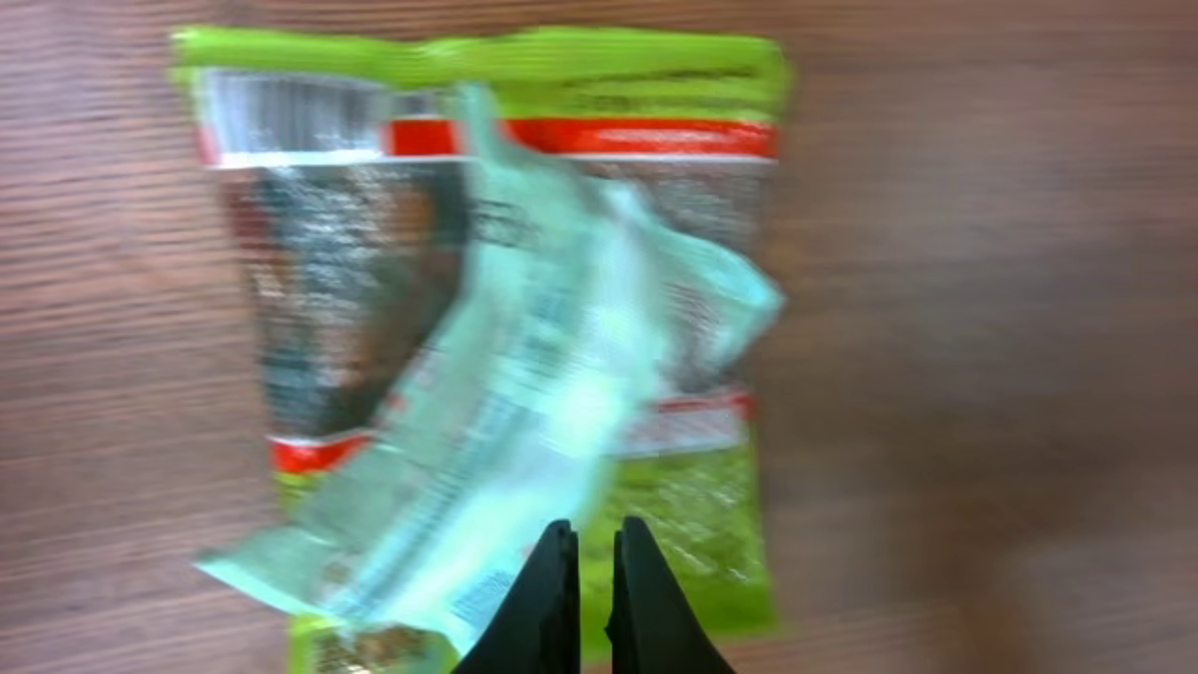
1. How much jaw opening does the long barcode at (285, 115) require?
approximately 2.0 centimeters
2. Give me a length estimate for the long barcode at (285, 115).
approximately 4.3 centimeters
3. Where along the depth axis is the long barcode at (285, 115), counting from the camera?
approximately 14.2 centimeters
